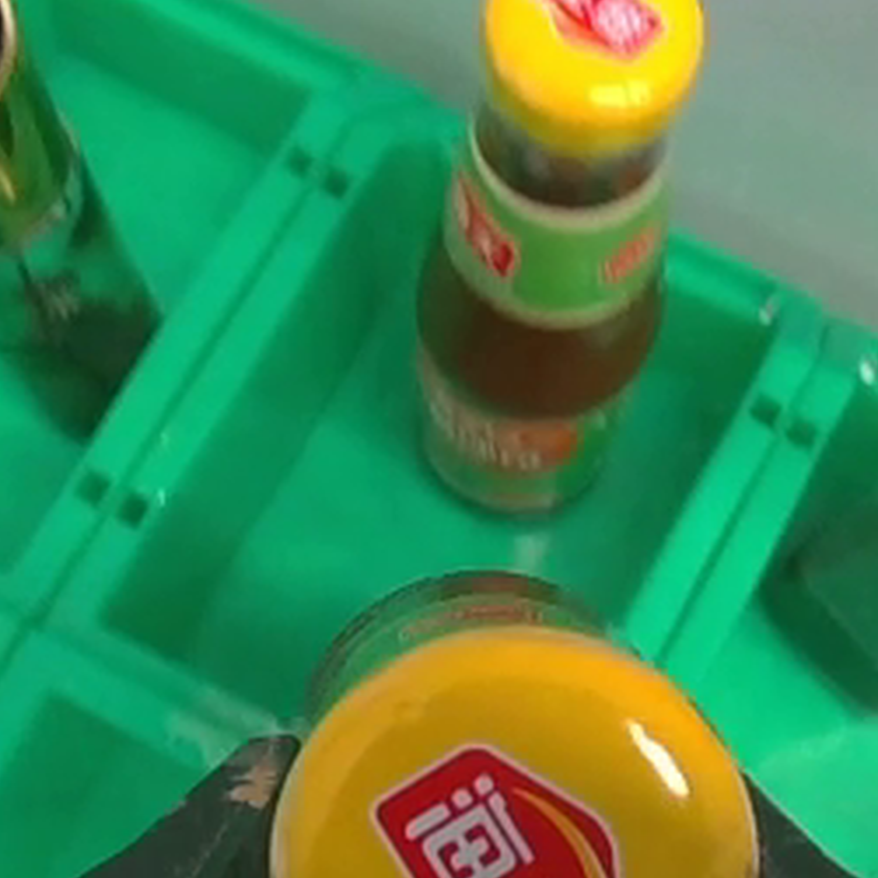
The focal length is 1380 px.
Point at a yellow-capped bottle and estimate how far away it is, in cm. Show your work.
Pixel: (540, 288)
Edge pixels: (445, 199), (663, 233)
Apparent size = sqrt((663 - 445)^2 + (233 - 199)^2) = 221 px
Actual size ≈ 3.9 cm
Distance from the camera = focal length * actual size / apparent size = 1380 * 3.9 / 221 = 24.4 cm
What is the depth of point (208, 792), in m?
0.129
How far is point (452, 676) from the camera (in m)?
0.098
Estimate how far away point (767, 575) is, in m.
0.363
